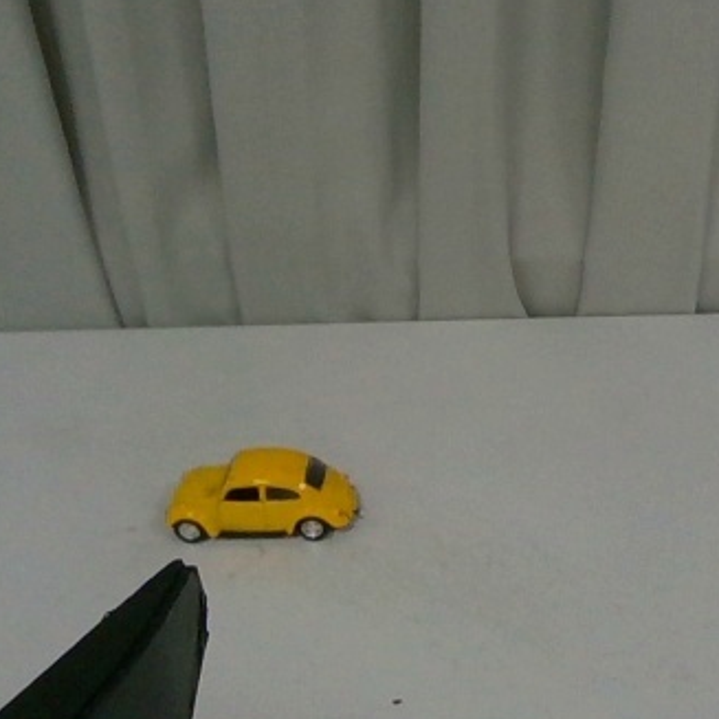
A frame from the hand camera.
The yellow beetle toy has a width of five centimetres.
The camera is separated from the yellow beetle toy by forty-six centimetres.
